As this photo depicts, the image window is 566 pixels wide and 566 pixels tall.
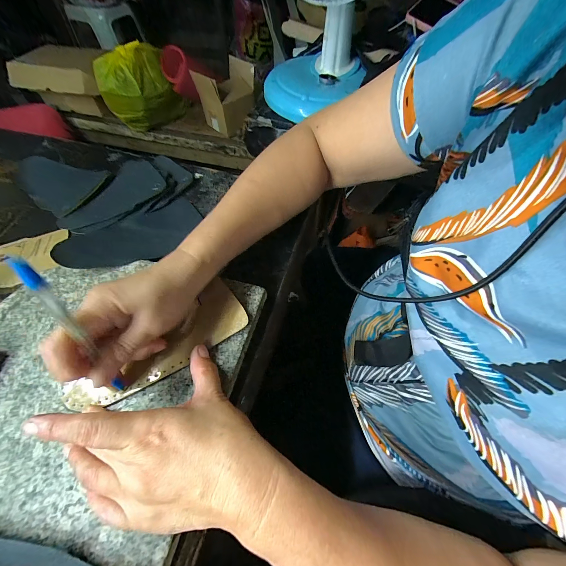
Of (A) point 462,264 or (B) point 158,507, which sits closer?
(B) point 158,507

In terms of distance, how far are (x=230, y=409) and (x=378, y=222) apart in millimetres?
928

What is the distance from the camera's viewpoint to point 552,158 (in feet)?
0.506

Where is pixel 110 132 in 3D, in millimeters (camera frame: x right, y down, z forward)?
(-699, -609, 1067)

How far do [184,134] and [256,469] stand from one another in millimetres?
1097

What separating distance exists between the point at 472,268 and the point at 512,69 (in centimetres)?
12.3

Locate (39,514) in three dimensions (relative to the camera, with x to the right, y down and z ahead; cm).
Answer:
(-17.5, 16.7, 19.0)

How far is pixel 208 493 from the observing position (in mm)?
161

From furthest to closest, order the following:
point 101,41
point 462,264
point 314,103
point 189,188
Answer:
point 101,41 > point 314,103 > point 189,188 > point 462,264

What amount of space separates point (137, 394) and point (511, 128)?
13.12 inches

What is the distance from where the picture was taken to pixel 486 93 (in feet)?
0.536

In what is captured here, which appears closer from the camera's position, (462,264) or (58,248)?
(462,264)

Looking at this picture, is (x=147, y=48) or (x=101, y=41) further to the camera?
(x=101, y=41)

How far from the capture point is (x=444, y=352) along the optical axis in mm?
220

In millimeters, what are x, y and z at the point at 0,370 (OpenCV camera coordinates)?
(-262, 81, 244)

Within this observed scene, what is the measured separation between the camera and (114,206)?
1.183 ft

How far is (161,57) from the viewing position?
85.3 centimetres

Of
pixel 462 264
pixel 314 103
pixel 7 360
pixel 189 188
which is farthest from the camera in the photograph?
pixel 314 103

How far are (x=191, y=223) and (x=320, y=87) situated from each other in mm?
512

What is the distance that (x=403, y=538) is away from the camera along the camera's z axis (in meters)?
0.169

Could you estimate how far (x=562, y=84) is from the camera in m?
0.138

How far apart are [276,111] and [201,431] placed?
683 millimetres

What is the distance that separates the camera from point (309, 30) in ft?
2.313
